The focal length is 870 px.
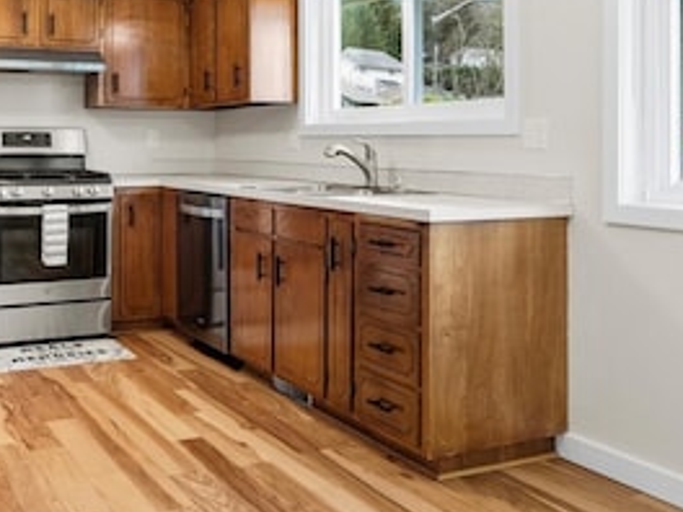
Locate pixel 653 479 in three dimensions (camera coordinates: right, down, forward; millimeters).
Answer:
(933, 670, 3005)

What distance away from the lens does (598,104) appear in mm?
3039

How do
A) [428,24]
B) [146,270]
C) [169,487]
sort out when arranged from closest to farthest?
[169,487] < [428,24] < [146,270]

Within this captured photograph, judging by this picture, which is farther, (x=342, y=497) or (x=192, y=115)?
(x=192, y=115)

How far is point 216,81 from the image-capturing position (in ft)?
16.0

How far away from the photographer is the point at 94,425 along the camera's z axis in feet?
10.9

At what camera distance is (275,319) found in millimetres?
3793

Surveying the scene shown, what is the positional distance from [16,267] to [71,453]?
167 cm

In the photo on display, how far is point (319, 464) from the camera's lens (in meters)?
3.07

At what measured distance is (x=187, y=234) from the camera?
15.2ft

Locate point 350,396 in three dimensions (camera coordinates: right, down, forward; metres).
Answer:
(0.02, 0.50, 3.33)

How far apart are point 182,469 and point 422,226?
1129 mm

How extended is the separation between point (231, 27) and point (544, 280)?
240 cm

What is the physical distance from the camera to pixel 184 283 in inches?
185

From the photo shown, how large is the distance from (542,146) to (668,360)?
82 centimetres

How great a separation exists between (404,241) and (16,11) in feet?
9.38

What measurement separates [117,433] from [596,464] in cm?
165

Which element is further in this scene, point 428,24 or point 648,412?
point 428,24

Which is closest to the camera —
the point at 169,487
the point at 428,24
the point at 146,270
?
the point at 169,487

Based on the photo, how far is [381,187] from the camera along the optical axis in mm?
4042

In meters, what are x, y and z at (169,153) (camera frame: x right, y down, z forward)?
(-1.10, -0.65, 5.47)

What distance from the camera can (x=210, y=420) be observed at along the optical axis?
3455mm

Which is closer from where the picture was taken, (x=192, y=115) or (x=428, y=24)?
(x=428, y=24)
